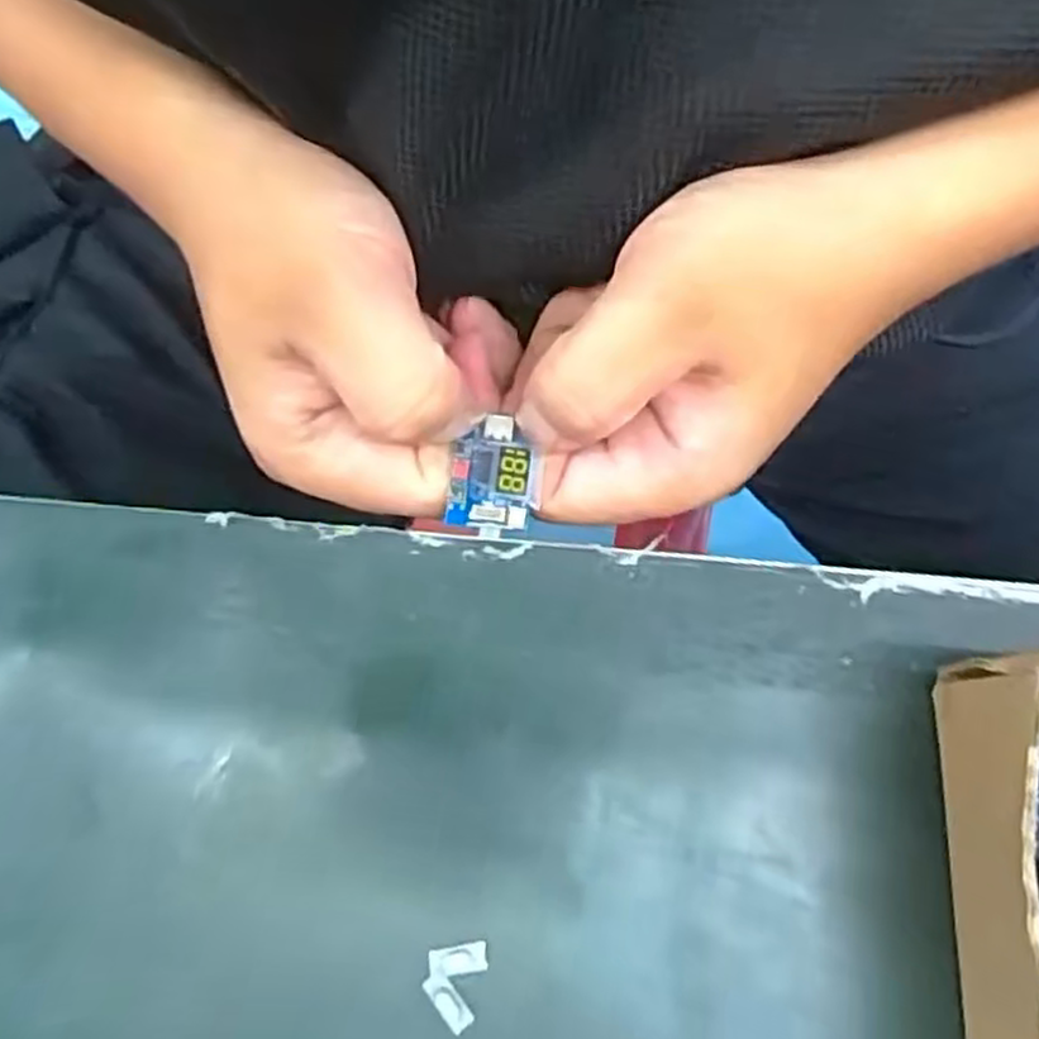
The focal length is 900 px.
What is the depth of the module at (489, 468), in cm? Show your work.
Edges: (489, 414), (489, 537)
Real size ≈ 3.2 cm
Apparent size = 537 - 414 = 123 px
Depth = focal length · real size / apparent size = 900 · 3.2 / 123 = 23.4 cm
